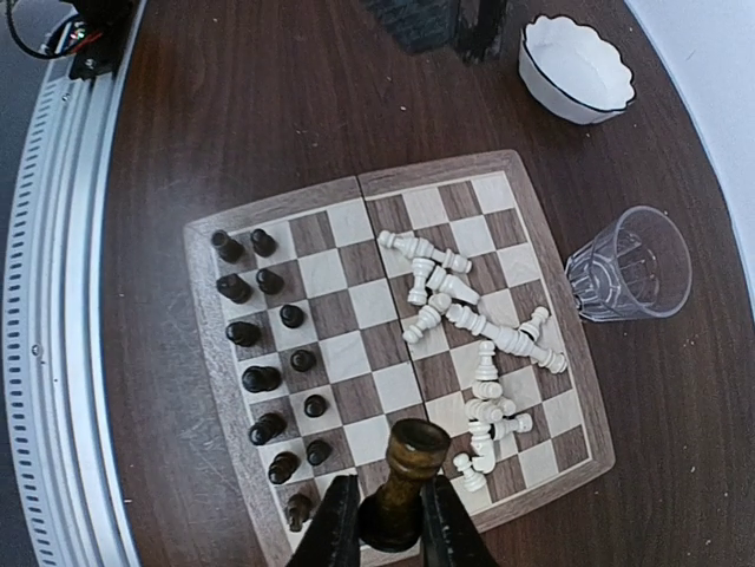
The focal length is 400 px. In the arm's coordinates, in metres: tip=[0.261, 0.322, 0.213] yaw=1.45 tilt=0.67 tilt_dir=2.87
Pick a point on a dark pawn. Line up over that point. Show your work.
Dark pawn: at (263, 436)
Spot straight below the gripper: (390, 494)
Gap right in the picture: about -0.057 m
Gap up in the picture: about -0.004 m
Picture right, in the arm's axes = (cos(yaw), sin(yaw)) = (cos(1.45), sin(1.45)) = (0.121, 0.993)
Picture up, in the arm's axes = (-sin(yaw), cos(yaw)) = (-0.993, 0.121)
Move = gap right * picture right + gap up * picture up = -0.057 * (0.121, 0.993) + (-0.004) * (-0.993, 0.121) = (-0.003, -0.057) m
New position = tip + move = (0.261, 0.322) + (-0.003, -0.057) = (0.258, 0.265) m
Length of the move = sqrt((-0.003)^2 + (-0.057)^2) = 0.057 m
Lined up to begin with (within 0.02 m)? 0.057 >= 0.02, so no
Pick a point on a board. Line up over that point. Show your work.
Board: at (473, 206)
Spot straight below the gripper: (390, 494)
Gap right in the picture: about 0.090 m
Gap up in the picture: about 0.163 m
Picture right, in the arm's axes = (cos(yaw), sin(yaw)) = (cos(1.45), sin(1.45)) = (0.121, 0.993)
Picture up, in the arm's axes = (-sin(yaw), cos(yaw)) = (-0.993, 0.121)
Move = gap right * picture right + gap up * picture up = 0.090 * (0.121, 0.993) + 0.163 * (-0.993, 0.121) = (-0.151, 0.109) m
New position = tip + move = (0.261, 0.322) + (-0.151, 0.109) = (0.110, 0.431) m
Length of the move = sqrt((-0.151)^2 + 0.109^2) = 0.186 m
Lined up to begin with (within 0.02 m)? 0.186 >= 0.02, so no
